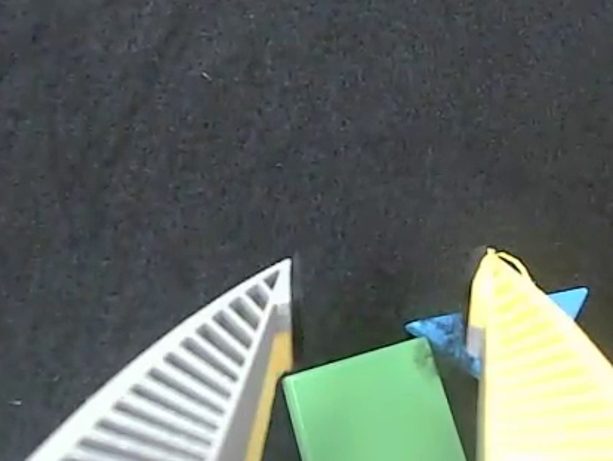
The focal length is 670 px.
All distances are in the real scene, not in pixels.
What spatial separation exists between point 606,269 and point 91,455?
0.468 ft

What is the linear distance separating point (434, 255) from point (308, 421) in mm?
54

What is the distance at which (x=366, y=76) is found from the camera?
0.612 feet

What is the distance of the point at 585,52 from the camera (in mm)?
196

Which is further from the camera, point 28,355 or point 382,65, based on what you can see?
point 382,65

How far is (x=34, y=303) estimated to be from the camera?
0.533 feet

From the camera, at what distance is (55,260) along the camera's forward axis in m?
0.166

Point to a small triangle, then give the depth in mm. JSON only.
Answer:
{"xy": [440, 329], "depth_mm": 167}

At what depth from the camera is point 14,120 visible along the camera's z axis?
17.3cm

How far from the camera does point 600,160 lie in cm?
18.8

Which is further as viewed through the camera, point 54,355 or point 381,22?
point 381,22

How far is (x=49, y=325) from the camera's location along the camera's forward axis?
0.162m

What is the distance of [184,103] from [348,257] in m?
0.060

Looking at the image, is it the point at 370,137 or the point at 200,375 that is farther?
the point at 370,137

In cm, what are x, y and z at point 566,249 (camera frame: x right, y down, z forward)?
(7.0, 0.5, 18.0)

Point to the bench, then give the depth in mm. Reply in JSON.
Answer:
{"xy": [325, 52], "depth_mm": 187}

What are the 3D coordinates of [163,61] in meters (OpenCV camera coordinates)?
(-0.039, -0.046, 0.181)

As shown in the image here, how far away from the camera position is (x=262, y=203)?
0.572ft

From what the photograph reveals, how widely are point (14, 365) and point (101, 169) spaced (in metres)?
0.050
